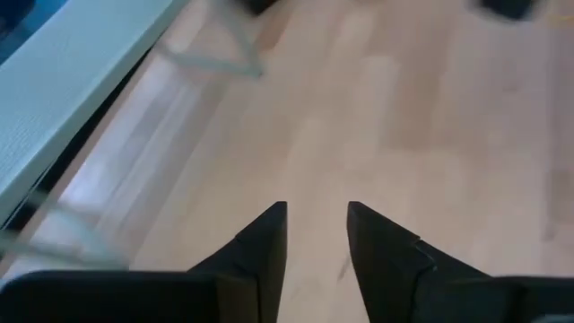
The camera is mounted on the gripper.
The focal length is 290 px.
**Question:** distance from the surface at x=430, y=45 to the surface at x=384, y=48? A rough figure will do.
**Answer:** 5 cm

**Question:** distance from the surface at x=309, y=206 to the surface at x=206, y=200? A rough figure will do.
**Answer:** 13 cm

**Question:** distance from the surface at x=310, y=128 to the surface at x=45, y=292? A rough figure will do.
**Answer:** 32 cm

**Question:** What's the range from the camera to the surface at x=384, y=48? A rough figure will do.
**Answer:** 37 cm

